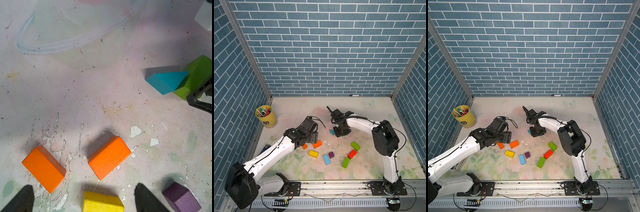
Say the depth of pixel (178,52). A rough figure will do. -> 0.27 m
From where this photo was taken, how far away is the yellow brick at (101,207)? A rough figure will do. -> 0.19 m
What is the Euclidean distance between pixel (164,181) and the yellow brick at (101,207)? A rough figure will do. -> 0.11 m
